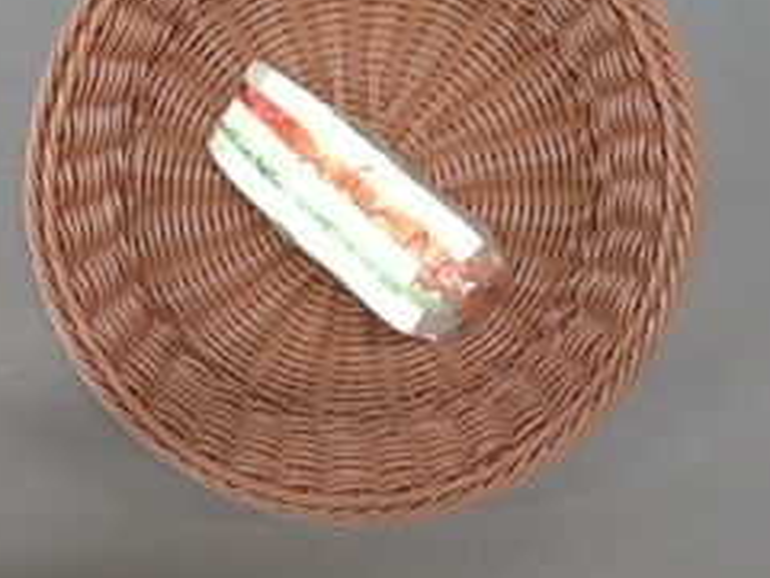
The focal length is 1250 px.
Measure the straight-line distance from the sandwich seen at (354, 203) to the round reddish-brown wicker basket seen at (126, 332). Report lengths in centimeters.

13.9 centimeters

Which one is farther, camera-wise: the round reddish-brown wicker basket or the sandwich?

the round reddish-brown wicker basket

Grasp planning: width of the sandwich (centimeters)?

5.1 centimeters

